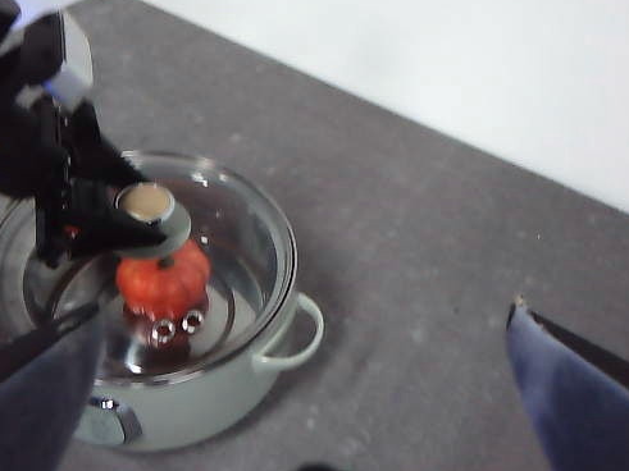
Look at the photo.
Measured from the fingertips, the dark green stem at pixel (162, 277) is forty centimetres away.
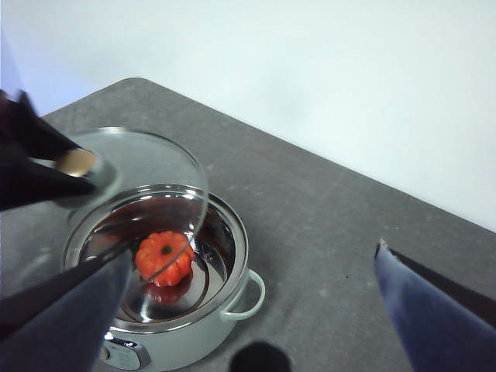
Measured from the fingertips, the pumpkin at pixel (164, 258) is thirty-nine centimetres away.
